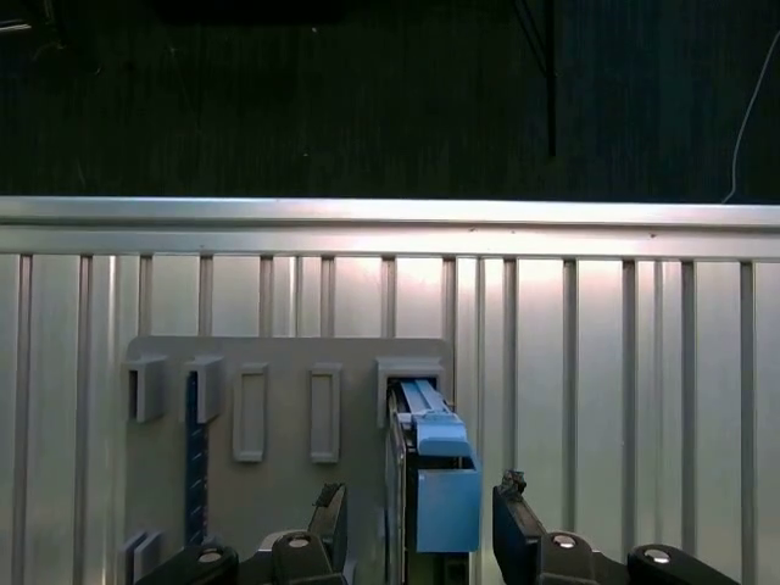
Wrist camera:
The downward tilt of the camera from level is 88 degrees.
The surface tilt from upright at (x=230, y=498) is 88 degrees.
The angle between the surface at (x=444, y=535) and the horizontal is 5 degrees.
